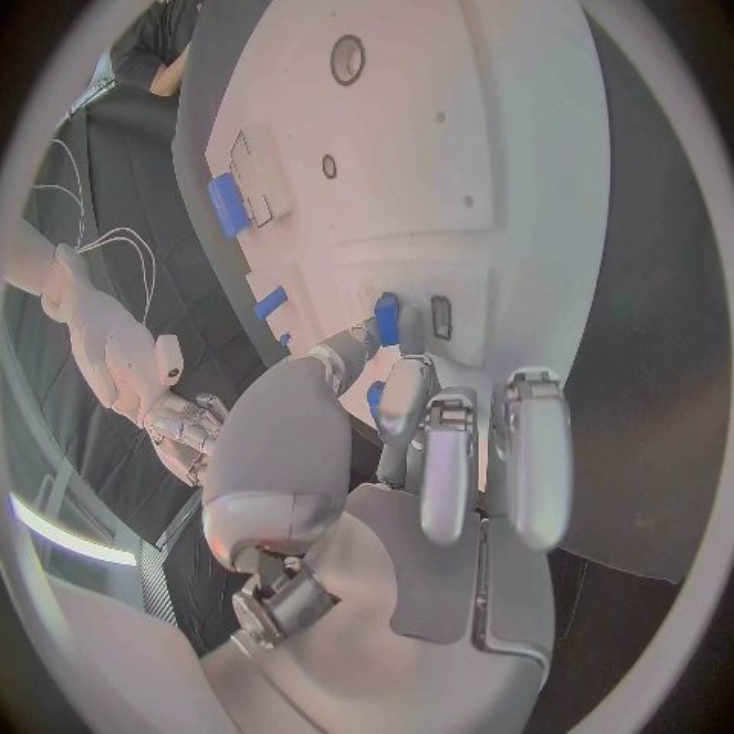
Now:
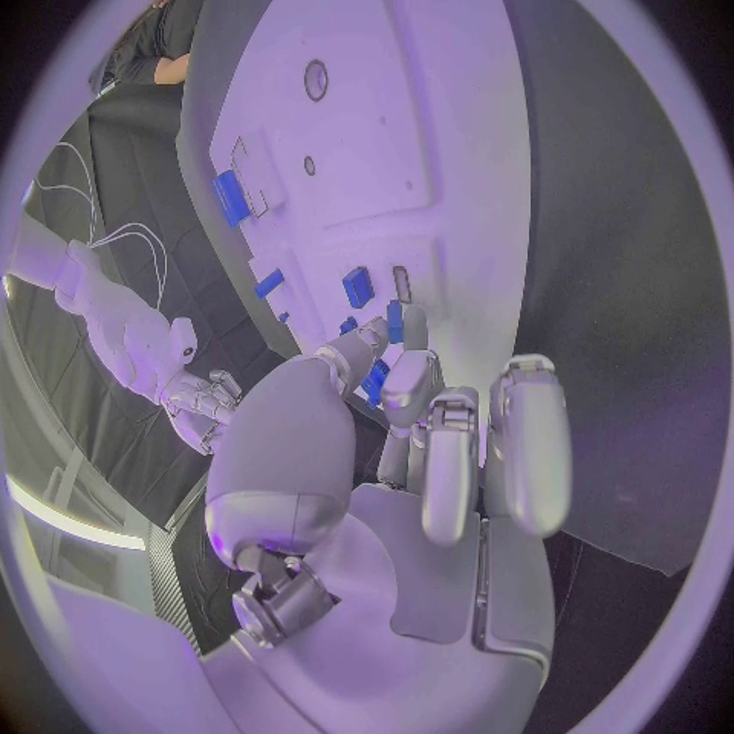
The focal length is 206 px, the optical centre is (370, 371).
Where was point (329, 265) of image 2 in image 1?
[345, 287]
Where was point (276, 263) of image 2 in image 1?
[278, 280]
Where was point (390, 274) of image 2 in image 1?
[428, 304]
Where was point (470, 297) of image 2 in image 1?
[521, 338]
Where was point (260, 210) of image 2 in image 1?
[262, 219]
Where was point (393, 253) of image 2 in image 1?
[434, 280]
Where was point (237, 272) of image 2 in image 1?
[233, 287]
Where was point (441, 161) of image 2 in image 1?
[508, 178]
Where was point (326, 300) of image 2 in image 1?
[337, 325]
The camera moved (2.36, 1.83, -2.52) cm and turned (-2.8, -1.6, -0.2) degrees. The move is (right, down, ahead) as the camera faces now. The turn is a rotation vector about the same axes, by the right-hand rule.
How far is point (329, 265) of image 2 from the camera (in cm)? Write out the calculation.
In image 1: (345, 287)
Lens distortion: too large to triangulate
Depth ≈ 18.6 cm
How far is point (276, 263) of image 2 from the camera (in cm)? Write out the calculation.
In image 1: (278, 280)
Lens distortion: too large to triangulate
Depth ≈ 24.1 cm
